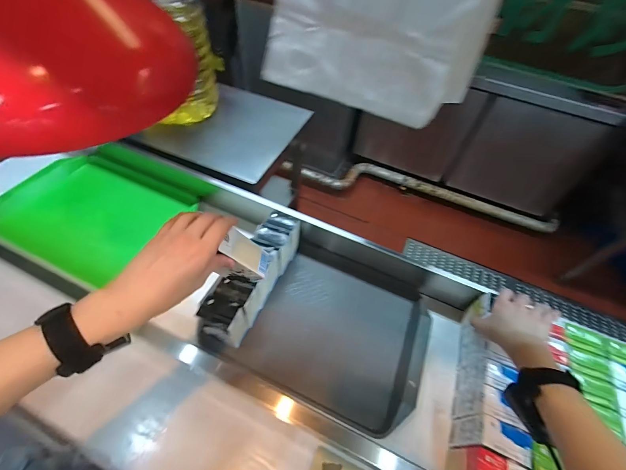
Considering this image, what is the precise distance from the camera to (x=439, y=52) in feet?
0.886

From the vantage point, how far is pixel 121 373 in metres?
0.587

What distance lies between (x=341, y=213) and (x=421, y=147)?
576mm

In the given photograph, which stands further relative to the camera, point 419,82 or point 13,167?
point 13,167

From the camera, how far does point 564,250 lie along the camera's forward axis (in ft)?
4.726

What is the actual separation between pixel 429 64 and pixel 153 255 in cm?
32.7

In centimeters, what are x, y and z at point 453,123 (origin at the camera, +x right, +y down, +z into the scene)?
(69.1, -55.0, 145.0)

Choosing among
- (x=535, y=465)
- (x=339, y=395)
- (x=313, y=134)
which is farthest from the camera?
(x=313, y=134)

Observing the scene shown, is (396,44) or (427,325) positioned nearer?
(396,44)

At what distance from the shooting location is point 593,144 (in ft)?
4.434

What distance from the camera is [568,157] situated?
4.803 ft

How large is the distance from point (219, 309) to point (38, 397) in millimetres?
384

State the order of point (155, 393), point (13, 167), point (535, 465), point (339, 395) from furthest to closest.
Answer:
point (13, 167) > point (155, 393) > point (339, 395) > point (535, 465)

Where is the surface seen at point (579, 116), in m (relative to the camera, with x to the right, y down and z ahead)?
(1.257, -0.560, 1.389)

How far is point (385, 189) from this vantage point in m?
1.700

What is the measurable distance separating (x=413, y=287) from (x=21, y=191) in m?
0.910

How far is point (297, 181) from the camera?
3.670 ft

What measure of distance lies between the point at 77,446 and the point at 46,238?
46.0 cm

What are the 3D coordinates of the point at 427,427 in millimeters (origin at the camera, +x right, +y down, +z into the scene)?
(194, 324, 497)

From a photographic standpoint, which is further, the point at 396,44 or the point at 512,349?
the point at 512,349

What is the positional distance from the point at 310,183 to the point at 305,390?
127.9cm

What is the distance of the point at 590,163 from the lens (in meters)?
1.363

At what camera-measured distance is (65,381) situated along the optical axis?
0.552 metres
